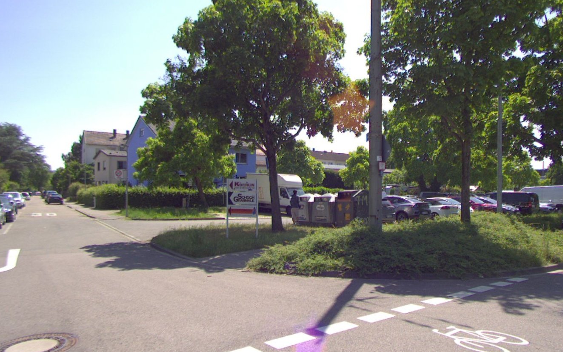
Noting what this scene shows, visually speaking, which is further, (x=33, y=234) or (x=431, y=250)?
(x=33, y=234)

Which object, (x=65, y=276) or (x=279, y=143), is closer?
(x=65, y=276)

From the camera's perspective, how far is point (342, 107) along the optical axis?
16311 mm

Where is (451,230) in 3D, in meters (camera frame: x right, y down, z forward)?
(4.34, 1.32, 10.57)

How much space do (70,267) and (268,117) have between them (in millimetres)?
12317

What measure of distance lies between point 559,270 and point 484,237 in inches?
80.4

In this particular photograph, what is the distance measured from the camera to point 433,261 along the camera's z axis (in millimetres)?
8222

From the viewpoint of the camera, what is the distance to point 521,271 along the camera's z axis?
27.2 ft

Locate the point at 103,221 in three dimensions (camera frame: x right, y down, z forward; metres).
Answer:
(-9.48, 2.38, 22.88)

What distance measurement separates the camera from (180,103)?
14.8 metres

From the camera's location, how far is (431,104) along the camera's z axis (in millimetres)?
11015

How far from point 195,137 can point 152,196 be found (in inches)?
395

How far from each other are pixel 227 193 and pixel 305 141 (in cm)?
2759

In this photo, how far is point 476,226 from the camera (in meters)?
11.3

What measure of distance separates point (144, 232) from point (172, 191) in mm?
20822

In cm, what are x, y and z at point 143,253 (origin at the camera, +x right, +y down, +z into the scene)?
(-364, 198, 1125)

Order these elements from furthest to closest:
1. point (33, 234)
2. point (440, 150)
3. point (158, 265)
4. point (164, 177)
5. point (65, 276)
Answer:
point (164, 177)
point (440, 150)
point (33, 234)
point (158, 265)
point (65, 276)

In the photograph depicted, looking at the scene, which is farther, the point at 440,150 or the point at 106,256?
the point at 440,150

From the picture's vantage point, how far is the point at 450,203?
23.7m

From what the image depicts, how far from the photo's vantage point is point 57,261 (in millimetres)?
9834

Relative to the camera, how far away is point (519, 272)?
27.2 feet

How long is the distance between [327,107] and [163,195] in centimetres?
2395

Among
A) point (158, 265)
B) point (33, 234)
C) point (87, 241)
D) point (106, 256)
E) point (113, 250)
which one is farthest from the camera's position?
point (33, 234)
